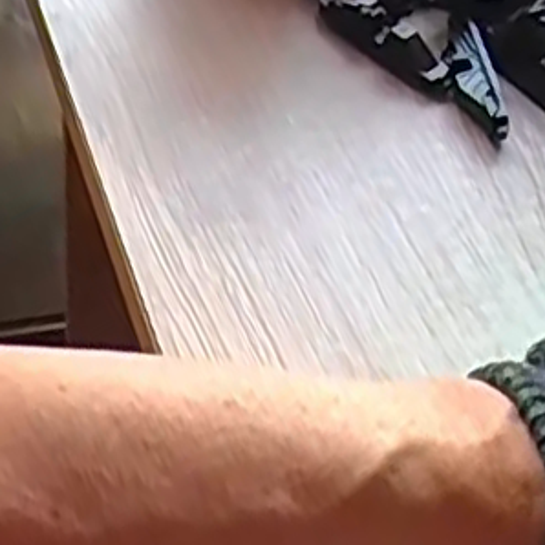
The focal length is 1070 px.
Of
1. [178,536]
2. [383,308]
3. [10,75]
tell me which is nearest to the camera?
[178,536]

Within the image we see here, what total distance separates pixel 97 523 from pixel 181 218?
0.563 feet

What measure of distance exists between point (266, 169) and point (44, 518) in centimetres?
22.4

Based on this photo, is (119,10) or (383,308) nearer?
(383,308)

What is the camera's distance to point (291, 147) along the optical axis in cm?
49.1

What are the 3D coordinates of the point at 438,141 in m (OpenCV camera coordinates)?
(0.078, -0.061, 0.501)

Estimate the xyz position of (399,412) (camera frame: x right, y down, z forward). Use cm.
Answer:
(4.0, 4.3, 34.5)

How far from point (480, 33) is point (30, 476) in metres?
0.34

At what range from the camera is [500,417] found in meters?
0.35

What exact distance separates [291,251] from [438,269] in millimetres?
63

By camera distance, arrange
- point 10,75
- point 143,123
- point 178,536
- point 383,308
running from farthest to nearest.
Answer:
point 10,75 → point 143,123 → point 383,308 → point 178,536

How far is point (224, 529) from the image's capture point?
0.32m

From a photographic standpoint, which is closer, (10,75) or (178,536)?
(178,536)

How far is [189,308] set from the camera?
424mm

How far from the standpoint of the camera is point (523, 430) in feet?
1.16

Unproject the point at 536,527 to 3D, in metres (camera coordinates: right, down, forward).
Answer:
(0.080, 0.076, 0.340)

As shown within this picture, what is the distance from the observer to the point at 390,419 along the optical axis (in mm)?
341

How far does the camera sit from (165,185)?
1.515 ft

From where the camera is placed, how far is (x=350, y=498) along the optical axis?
32.7cm

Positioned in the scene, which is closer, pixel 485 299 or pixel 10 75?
pixel 485 299

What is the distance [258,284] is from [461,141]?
0.13 m

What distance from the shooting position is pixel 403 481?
33.0 cm

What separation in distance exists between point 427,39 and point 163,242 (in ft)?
0.62
